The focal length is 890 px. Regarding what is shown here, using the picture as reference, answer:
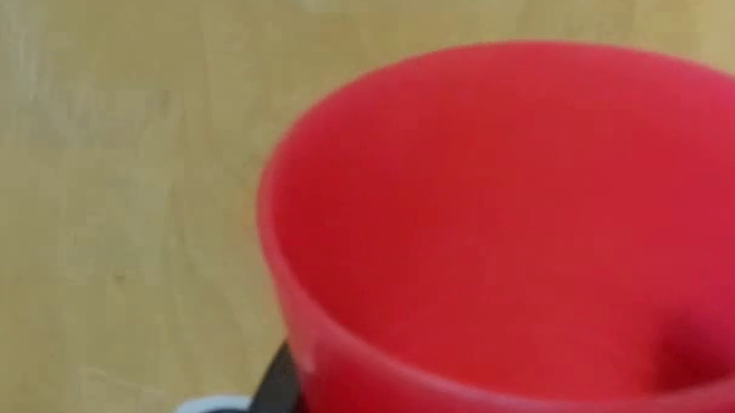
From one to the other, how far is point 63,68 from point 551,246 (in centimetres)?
15.3

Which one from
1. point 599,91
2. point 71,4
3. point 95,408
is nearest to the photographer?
point 599,91

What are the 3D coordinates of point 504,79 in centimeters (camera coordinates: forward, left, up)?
(15.0, -2.2, 2.1)

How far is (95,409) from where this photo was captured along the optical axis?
0.269m

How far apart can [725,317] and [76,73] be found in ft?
0.590

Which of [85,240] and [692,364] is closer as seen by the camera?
[692,364]

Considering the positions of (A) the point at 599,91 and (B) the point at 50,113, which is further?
(B) the point at 50,113

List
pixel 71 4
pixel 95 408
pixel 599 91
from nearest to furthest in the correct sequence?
pixel 599 91
pixel 71 4
pixel 95 408

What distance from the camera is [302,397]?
129 millimetres

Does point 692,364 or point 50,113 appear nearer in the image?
point 692,364

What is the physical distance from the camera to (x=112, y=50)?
0.807 ft

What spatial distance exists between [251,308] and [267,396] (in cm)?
13.3

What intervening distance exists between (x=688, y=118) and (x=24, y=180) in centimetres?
18.5

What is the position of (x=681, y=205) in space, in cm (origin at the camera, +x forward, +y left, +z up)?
(15.0, -5.1, 0.0)

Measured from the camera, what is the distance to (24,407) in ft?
0.885

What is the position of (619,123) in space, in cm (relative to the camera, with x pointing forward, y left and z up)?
(15.0, -4.1, 1.3)

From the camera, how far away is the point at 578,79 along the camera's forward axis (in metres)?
0.150

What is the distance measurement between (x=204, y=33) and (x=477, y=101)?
4.57 inches

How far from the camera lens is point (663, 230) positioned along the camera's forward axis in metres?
0.152

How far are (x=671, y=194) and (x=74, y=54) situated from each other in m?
0.167

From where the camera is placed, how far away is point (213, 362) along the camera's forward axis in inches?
10.42

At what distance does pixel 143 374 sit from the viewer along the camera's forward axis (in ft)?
0.873

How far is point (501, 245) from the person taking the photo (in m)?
0.161
